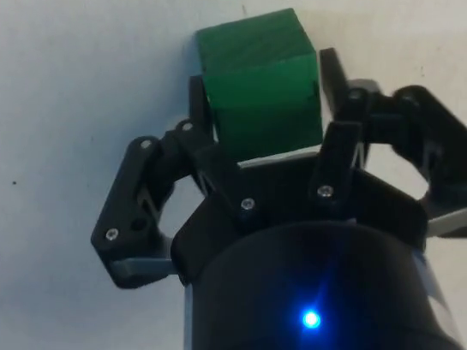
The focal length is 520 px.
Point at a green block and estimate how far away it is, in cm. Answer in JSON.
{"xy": [257, 45], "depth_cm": 23.4}
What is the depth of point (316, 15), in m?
0.259
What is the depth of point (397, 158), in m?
0.317
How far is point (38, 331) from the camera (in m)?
0.408
